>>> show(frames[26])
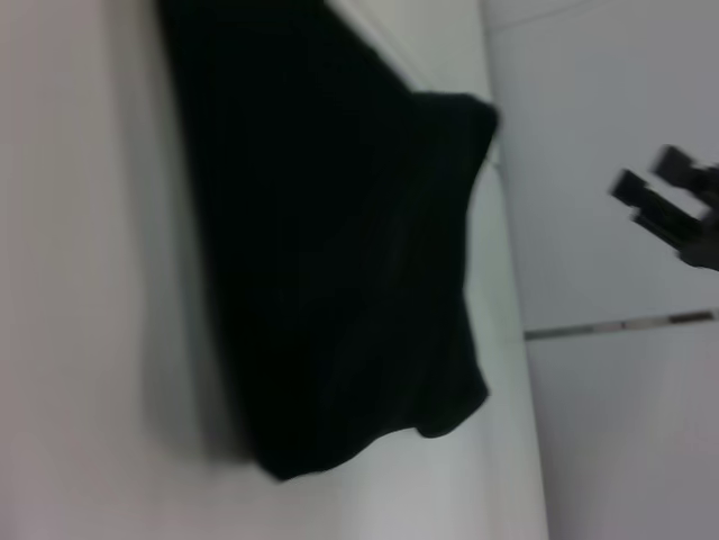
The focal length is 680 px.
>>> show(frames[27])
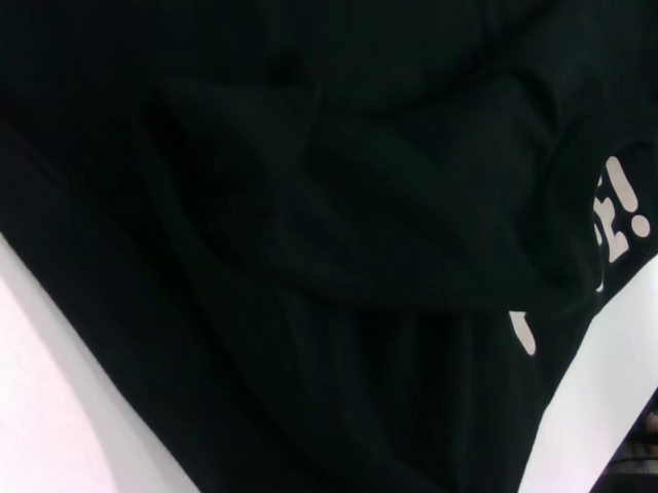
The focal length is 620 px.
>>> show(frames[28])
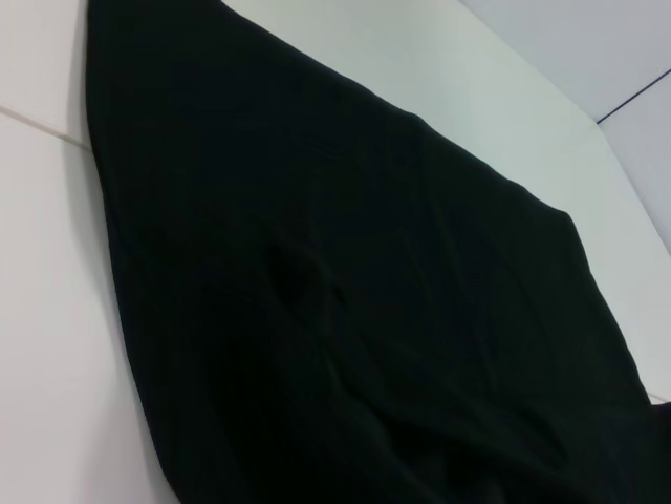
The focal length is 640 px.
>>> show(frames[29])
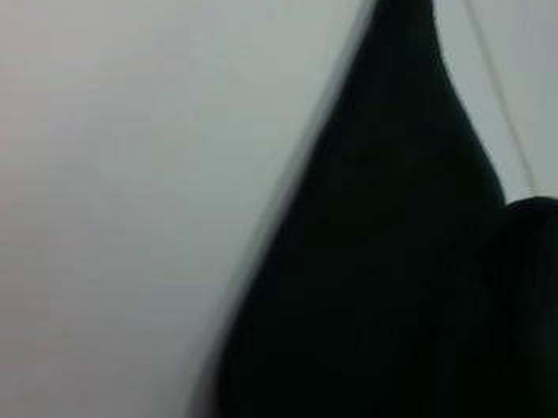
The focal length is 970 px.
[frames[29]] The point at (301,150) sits 209 millimeters from the camera.
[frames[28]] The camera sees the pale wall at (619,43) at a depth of 981 millimeters.
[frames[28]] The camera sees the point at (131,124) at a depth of 305 millimeters.
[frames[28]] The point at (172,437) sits 232 millimeters from the camera.
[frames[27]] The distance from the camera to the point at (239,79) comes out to 261 millimeters.
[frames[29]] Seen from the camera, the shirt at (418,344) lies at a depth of 239 millimeters.
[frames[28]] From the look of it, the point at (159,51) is 351 millimeters from the camera.
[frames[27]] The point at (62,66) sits 218 millimeters from the camera.
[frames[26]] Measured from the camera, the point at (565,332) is 803 millimeters away.
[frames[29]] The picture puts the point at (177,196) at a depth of 170 millimeters.
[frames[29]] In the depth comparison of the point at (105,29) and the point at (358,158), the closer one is the point at (105,29).
